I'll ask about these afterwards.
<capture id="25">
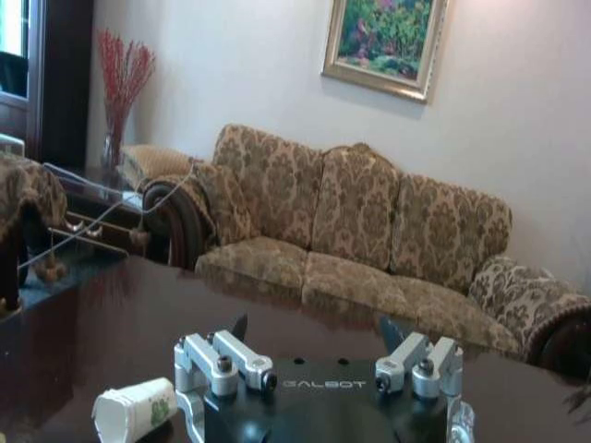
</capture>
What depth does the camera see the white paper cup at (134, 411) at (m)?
Around 0.41 m.
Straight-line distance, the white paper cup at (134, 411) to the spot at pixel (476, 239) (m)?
They're about 2.07 m apart.
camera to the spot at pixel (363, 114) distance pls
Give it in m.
2.25 m.
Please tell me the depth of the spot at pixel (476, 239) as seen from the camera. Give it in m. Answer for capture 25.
Close to 1.94 m.
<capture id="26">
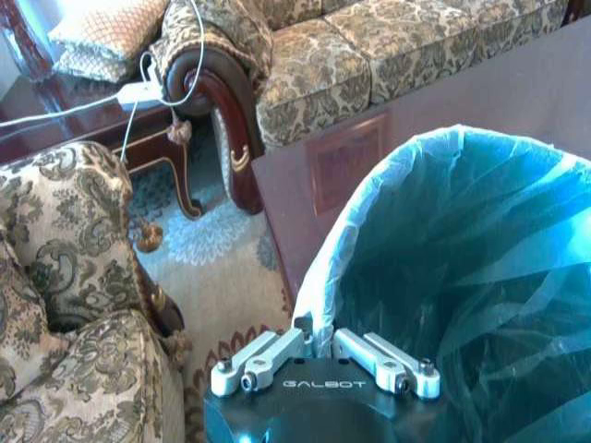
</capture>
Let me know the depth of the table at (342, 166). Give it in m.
The depth is 0.83 m.
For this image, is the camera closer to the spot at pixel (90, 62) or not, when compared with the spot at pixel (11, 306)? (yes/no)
no
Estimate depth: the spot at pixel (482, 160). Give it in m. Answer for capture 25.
The spot at pixel (482, 160) sits about 2.22 m away.
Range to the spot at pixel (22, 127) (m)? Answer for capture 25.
It's roughly 2.00 m from the lens.
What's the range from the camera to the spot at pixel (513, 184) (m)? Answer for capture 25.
Roughly 2.22 m from the viewpoint.
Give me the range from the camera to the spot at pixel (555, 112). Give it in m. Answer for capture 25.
Maybe 2.15 m.
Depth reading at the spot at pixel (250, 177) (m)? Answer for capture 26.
About 1.37 m.
